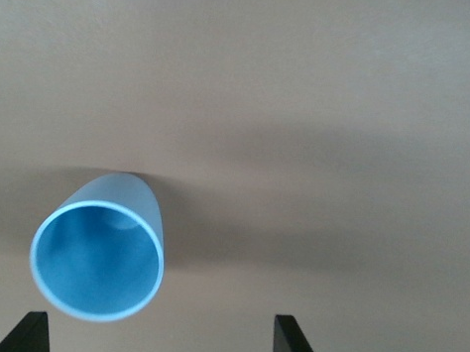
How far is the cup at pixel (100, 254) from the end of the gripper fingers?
14.4cm
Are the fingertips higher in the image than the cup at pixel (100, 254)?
no
